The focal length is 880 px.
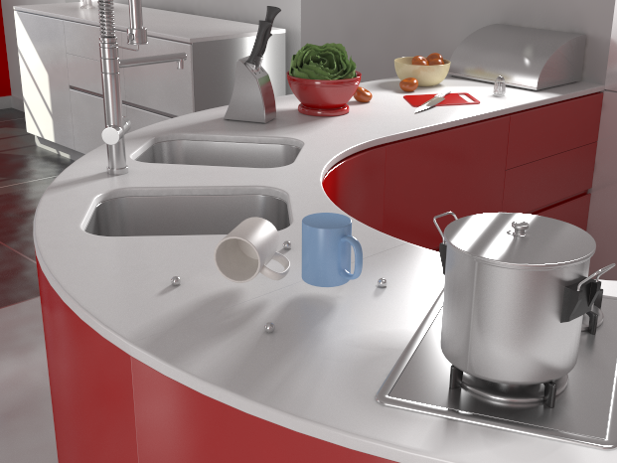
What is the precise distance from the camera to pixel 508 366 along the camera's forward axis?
3.50 ft

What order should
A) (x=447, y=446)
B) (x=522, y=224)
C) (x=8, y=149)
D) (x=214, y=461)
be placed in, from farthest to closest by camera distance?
(x=8, y=149), (x=214, y=461), (x=522, y=224), (x=447, y=446)

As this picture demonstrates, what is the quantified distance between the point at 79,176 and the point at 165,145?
1.43ft

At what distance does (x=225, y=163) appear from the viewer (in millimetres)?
2462

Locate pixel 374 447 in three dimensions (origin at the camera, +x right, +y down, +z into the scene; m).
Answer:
(0.08, 0.26, 1.04)

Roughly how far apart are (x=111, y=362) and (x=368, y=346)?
1.26ft

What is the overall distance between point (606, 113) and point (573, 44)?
0.29 m

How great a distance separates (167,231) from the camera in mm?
2006

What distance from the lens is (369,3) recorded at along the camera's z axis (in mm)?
3969

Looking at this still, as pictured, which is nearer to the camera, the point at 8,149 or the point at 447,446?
the point at 447,446

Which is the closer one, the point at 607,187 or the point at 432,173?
the point at 432,173

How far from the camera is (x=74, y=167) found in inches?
83.3

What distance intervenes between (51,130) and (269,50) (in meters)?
1.67

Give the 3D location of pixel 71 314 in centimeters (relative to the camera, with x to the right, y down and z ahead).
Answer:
(-38, 13, 142)

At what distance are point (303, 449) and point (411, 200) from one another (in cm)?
158

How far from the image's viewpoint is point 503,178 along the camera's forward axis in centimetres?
291

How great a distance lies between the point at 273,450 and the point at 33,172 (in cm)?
441

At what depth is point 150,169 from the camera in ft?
6.91

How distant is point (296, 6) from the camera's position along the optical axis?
462cm

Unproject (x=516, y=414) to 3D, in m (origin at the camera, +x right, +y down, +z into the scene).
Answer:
(0.26, 0.23, 1.08)

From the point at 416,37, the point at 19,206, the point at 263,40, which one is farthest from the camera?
the point at 19,206

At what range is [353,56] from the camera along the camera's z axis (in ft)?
13.5

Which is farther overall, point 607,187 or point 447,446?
point 607,187
